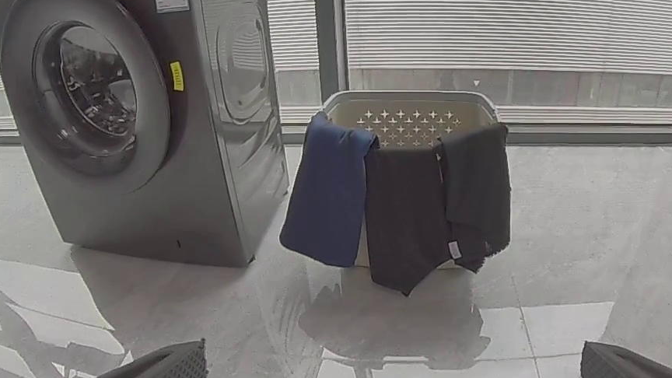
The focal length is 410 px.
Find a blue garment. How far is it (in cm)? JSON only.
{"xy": [327, 204], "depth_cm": 78.6}
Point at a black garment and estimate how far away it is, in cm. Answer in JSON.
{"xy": [405, 183], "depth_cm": 76.9}
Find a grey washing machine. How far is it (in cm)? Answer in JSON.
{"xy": [125, 5], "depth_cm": 64.5}
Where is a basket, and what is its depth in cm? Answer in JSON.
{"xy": [405, 117], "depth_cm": 100.3}
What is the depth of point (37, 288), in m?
0.804
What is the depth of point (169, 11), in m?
0.651
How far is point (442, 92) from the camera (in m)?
0.973
